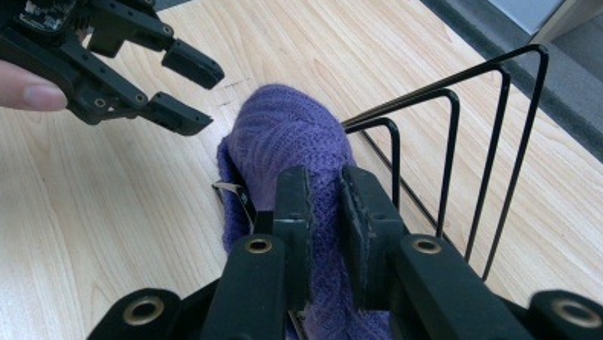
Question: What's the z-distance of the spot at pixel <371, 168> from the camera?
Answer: 322 mm

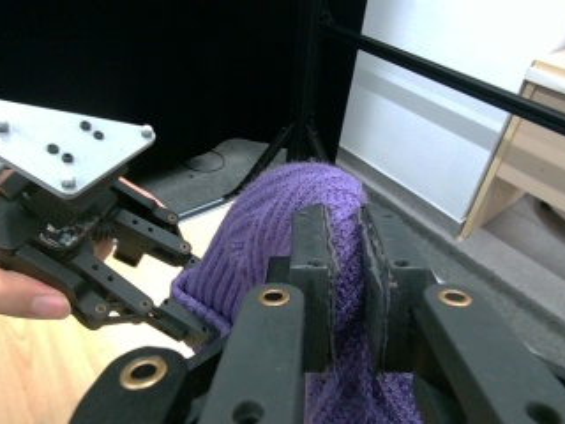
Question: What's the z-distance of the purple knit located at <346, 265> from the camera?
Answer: 96 mm

